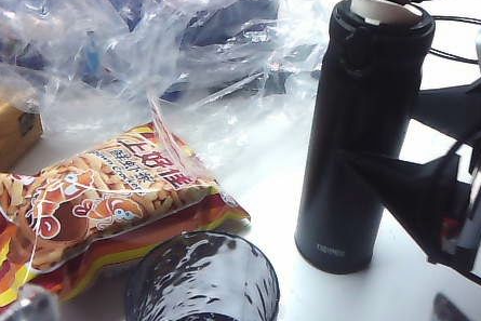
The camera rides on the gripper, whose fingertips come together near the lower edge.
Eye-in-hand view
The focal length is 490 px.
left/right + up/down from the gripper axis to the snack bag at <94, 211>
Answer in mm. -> To center the snack bag at <94, 211> on the tool axis, the gripper moves 117 millimetres left and 132 millimetres down.
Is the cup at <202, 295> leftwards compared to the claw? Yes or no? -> Yes
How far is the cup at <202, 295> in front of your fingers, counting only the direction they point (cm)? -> Depth-wise, along the approach, the cup at <202, 295> lies in front of the fingers by 14.6 centimetres.
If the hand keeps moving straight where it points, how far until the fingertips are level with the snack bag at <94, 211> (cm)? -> The gripper's remaining advance to be level with the snack bag at <94, 211> is 18.6 centimetres.
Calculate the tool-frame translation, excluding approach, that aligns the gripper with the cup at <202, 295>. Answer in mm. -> The alignment correction needed for the cup at <202, 295> in gripper coordinates is 43 millimetres left and 164 millimetres down.
